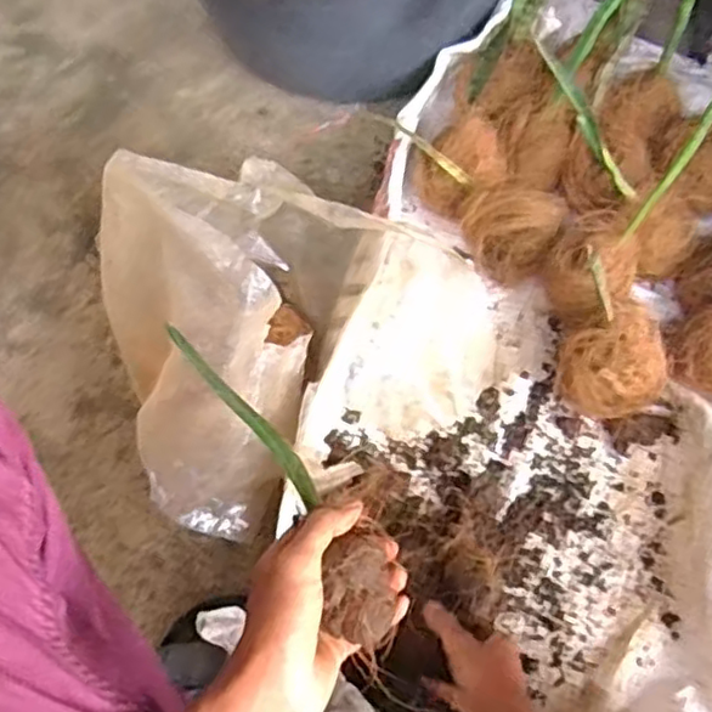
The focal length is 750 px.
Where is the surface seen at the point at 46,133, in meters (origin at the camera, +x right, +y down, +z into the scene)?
(-0.370, -0.267, 0.898)

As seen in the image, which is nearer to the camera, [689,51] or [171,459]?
[171,459]

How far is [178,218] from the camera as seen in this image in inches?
23.71

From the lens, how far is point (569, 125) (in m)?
0.753

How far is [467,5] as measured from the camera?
2.444 ft

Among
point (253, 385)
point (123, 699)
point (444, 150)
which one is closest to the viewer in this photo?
point (123, 699)

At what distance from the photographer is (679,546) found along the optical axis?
698mm

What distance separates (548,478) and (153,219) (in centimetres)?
44.7

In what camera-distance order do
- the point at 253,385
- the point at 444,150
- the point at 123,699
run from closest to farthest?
the point at 123,699 → the point at 253,385 → the point at 444,150

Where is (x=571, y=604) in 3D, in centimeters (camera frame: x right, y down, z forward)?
(20.4, 23.5, 71.1)

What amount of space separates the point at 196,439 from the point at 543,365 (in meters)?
0.356

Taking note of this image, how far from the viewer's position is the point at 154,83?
2.984 feet

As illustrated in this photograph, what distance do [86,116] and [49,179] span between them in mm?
89

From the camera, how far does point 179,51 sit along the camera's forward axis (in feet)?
3.014

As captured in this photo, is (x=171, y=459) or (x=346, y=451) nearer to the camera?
(x=171, y=459)

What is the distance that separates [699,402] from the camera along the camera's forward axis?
71.7 cm

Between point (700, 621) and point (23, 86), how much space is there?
942 millimetres

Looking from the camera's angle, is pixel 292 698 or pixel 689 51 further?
pixel 689 51

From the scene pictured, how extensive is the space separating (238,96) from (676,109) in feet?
1.596

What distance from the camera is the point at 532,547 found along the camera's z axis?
0.728m

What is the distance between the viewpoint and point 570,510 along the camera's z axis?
73.5 centimetres

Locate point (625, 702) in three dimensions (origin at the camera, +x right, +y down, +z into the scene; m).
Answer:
(0.236, 0.304, 0.659)

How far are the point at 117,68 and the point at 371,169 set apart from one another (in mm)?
343
